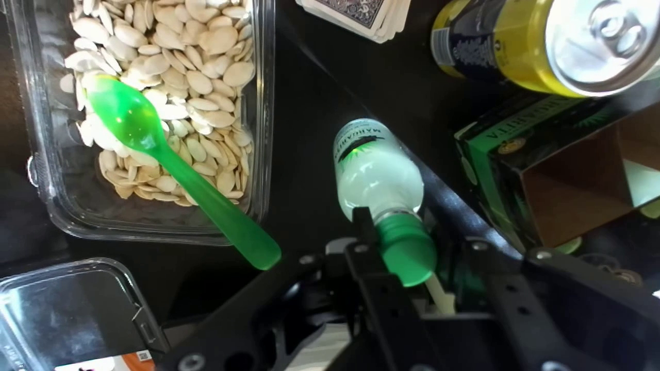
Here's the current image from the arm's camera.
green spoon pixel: [205, 201]
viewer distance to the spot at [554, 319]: 4.7in.
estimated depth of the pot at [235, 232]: Not in the image.
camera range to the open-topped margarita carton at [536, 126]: 9.1in.
